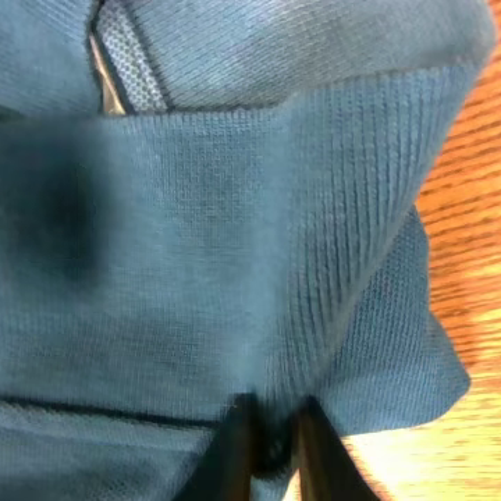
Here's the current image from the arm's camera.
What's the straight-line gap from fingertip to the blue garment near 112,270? About 0.072 m straight-line.
